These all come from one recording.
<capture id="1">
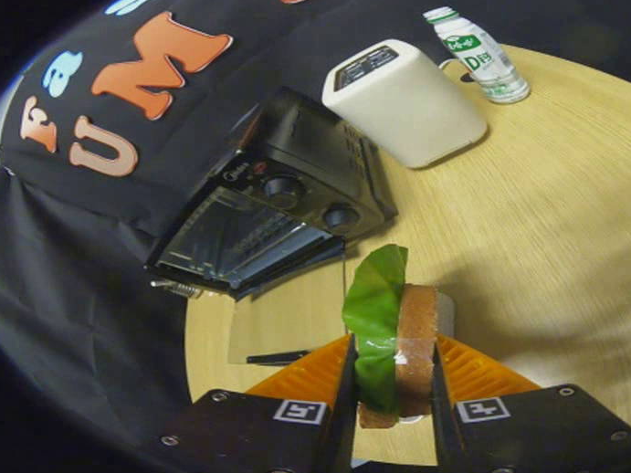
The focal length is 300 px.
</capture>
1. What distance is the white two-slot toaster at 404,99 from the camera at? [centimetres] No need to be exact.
approx. 25 cm
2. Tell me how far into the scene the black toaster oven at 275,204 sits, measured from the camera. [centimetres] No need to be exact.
approx. 28 cm
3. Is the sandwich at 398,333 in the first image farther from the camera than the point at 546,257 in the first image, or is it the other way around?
the point at 546,257 in the first image
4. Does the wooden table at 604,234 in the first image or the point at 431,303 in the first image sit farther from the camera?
the wooden table at 604,234 in the first image
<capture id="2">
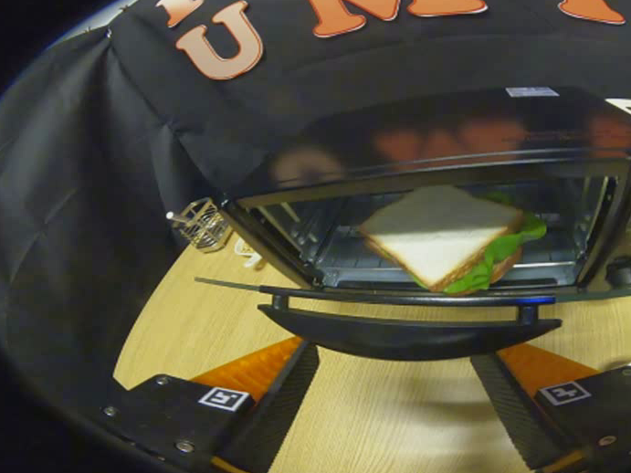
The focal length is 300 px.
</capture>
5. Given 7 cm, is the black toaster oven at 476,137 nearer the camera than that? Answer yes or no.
no
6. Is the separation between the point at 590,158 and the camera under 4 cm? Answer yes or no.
no
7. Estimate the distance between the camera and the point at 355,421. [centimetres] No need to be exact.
approx. 23 cm
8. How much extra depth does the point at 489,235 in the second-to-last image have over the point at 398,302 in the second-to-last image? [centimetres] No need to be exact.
approx. 11 cm
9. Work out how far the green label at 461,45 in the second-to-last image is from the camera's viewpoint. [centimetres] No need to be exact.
approx. 24 cm
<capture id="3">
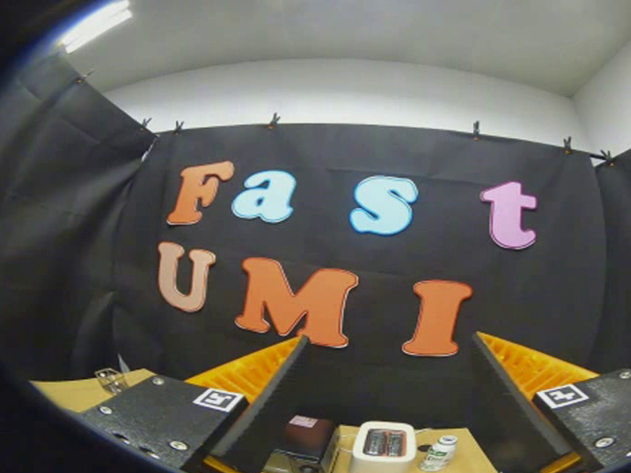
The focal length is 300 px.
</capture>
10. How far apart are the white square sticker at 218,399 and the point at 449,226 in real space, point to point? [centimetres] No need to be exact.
approx. 89 cm
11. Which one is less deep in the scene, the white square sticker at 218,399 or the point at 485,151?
the white square sticker at 218,399
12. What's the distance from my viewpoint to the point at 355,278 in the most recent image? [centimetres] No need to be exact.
approx. 86 cm
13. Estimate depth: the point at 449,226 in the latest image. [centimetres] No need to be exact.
approx. 85 cm
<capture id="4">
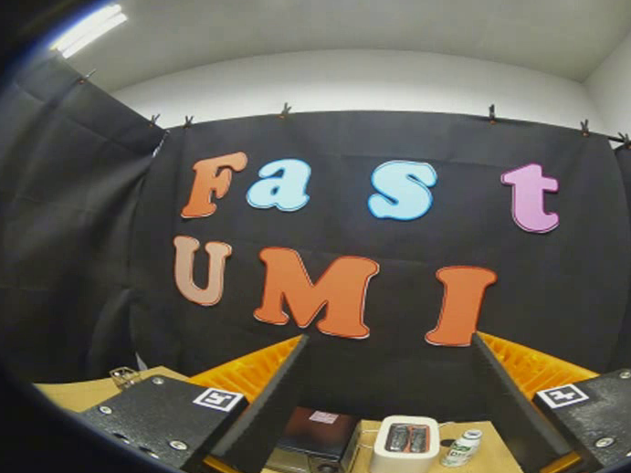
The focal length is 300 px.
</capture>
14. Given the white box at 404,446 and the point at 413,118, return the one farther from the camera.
the point at 413,118
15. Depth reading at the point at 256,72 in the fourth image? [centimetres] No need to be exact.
approx. 225 cm
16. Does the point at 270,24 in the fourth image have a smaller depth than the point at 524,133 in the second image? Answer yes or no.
no
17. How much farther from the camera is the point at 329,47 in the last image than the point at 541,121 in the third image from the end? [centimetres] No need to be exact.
203 cm
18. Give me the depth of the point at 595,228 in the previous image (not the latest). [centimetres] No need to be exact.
approx. 74 cm
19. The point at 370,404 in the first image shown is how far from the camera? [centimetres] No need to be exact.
approx. 10 cm
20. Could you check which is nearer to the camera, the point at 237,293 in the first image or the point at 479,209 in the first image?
the point at 479,209 in the first image
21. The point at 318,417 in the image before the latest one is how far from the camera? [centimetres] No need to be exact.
approx. 75 cm
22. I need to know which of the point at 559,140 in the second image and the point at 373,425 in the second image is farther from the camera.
the point at 373,425 in the second image
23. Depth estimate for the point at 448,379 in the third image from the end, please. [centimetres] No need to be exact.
approx. 22 cm
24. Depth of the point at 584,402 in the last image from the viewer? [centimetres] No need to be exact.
approx. 5 cm
